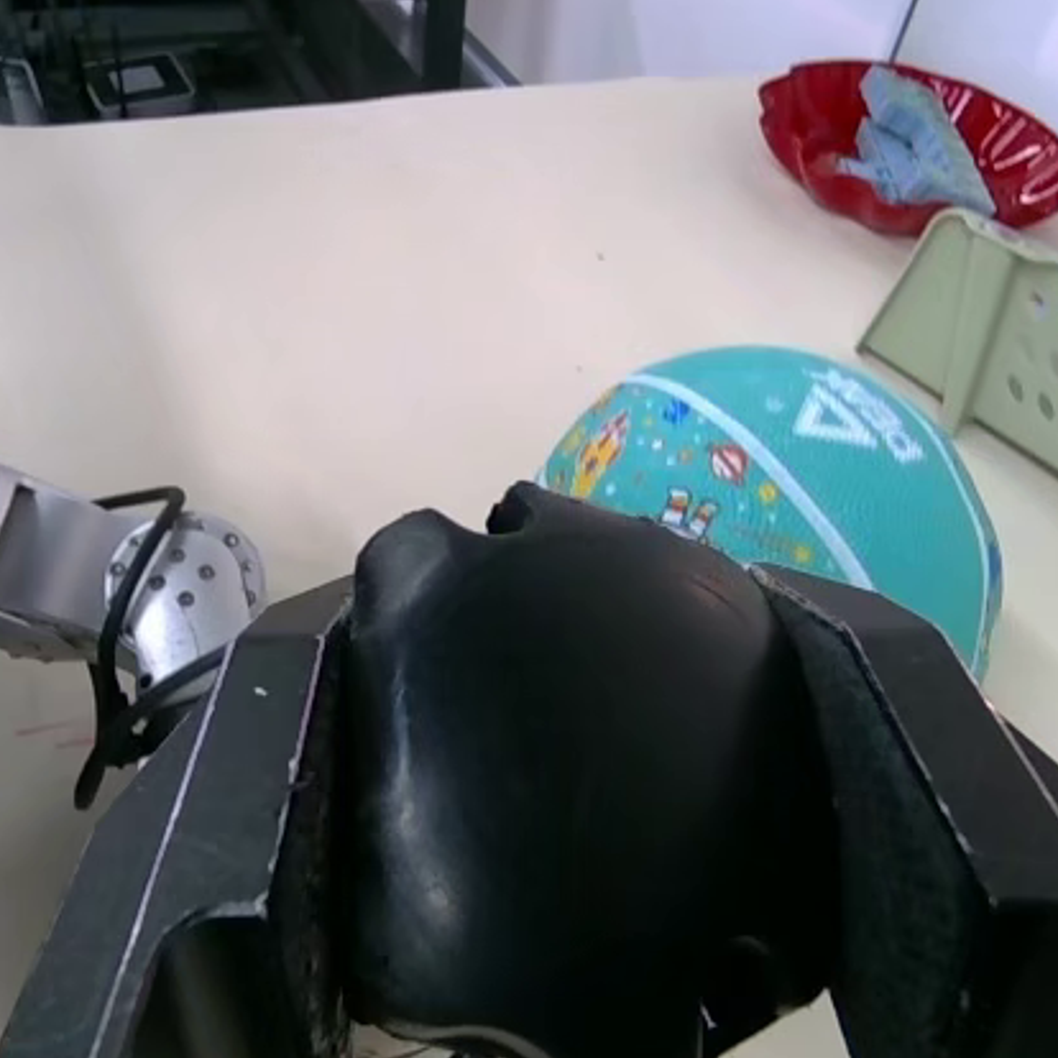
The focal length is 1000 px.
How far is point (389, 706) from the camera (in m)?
0.073
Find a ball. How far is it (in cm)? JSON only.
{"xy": [773, 456], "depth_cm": 30.0}
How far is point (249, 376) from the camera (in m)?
0.554
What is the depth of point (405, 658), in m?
0.074
